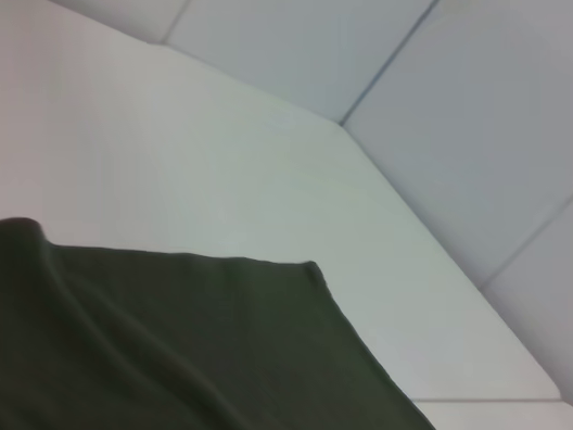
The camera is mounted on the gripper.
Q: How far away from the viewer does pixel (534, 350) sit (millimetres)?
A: 905
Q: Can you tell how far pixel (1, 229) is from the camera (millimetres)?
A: 426
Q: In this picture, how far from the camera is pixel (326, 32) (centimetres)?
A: 102.4
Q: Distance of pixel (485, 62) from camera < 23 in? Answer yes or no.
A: No
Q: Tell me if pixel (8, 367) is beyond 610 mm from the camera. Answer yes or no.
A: No
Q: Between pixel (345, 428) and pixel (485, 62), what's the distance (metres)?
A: 0.698
